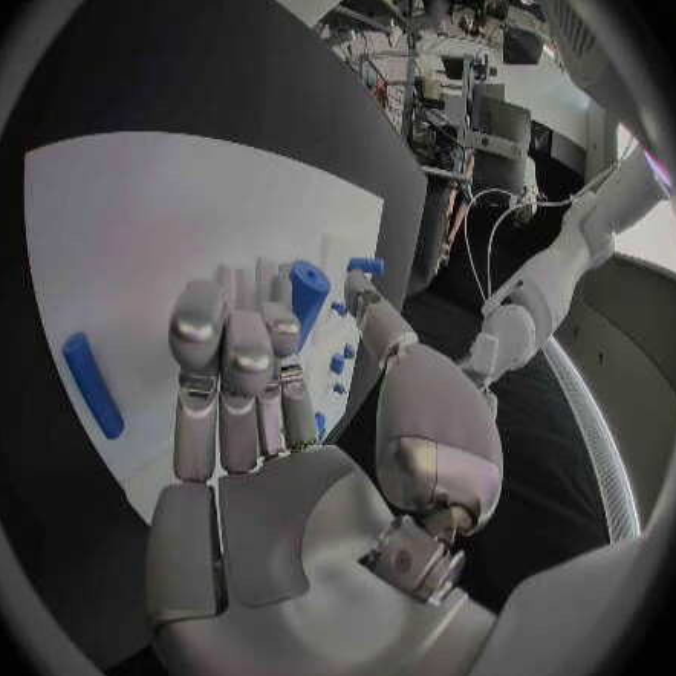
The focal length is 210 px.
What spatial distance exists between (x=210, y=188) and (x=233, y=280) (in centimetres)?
5.1

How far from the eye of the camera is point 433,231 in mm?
1217

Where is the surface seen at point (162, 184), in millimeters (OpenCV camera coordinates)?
(-87, -62, 68)

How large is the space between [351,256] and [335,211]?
0.214 feet

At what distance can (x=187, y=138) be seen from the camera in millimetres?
68

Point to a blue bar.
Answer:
(92,384)

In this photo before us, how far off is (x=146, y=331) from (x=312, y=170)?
159 mm

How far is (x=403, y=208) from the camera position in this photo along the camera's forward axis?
1.323 feet

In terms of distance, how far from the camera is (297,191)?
0.15m

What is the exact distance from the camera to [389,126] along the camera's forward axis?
0.789ft

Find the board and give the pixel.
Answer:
(113, 237)

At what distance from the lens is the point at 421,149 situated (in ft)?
3.20

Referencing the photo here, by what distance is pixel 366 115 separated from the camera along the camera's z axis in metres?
0.19

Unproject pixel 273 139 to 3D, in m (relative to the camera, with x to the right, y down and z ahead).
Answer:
(-0.045, -0.115, 0.117)

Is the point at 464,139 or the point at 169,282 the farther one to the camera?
the point at 464,139

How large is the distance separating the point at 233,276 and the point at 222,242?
2.1cm

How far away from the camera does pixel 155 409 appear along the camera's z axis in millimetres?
99

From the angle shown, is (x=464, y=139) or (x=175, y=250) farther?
(x=464, y=139)

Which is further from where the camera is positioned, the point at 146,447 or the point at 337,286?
the point at 337,286
